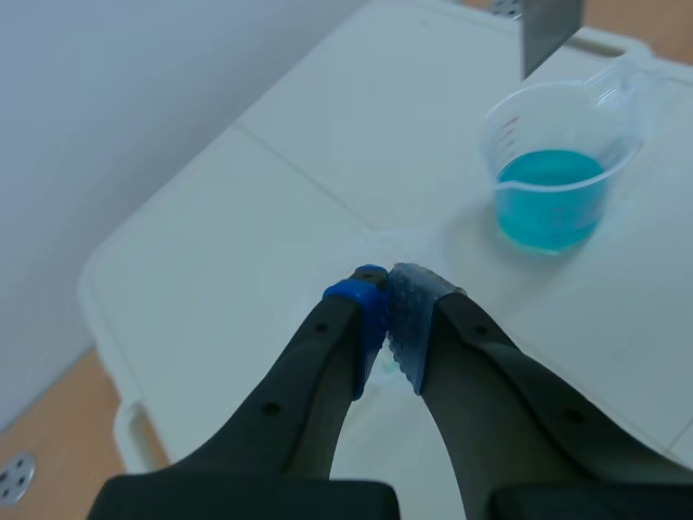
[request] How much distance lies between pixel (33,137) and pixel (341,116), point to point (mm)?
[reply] roughly 396 millimetres
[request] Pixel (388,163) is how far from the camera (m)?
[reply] Roughly 0.412 metres from the viewpoint.
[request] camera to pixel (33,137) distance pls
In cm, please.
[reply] It's 53.1 centimetres away.
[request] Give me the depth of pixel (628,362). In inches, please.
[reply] Around 10.3 inches.
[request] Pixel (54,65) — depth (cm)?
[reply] Its depth is about 50.6 centimetres.
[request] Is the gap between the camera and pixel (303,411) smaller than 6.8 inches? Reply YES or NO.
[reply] YES
